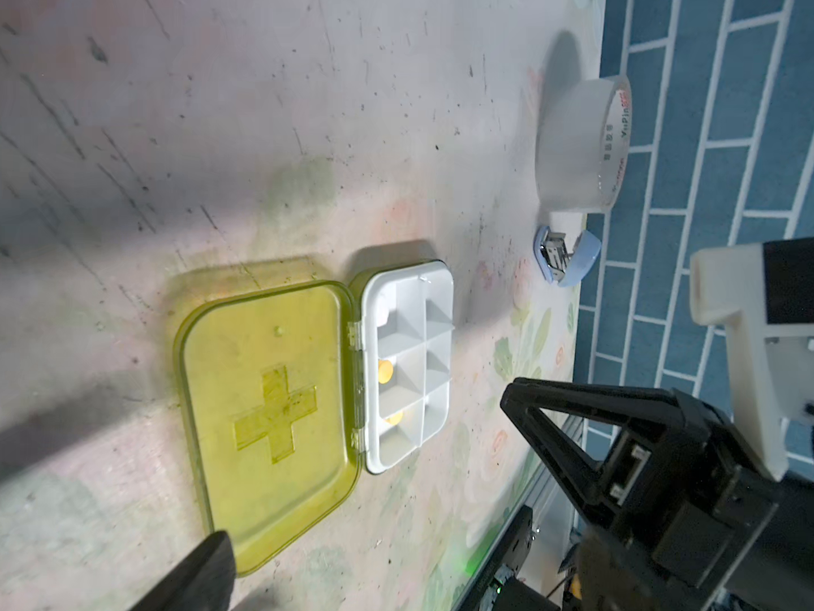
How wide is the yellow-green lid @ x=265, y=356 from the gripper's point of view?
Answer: 7.5 cm
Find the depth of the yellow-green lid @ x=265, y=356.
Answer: 14.4 cm
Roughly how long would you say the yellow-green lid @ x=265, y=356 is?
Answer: 10.5 cm
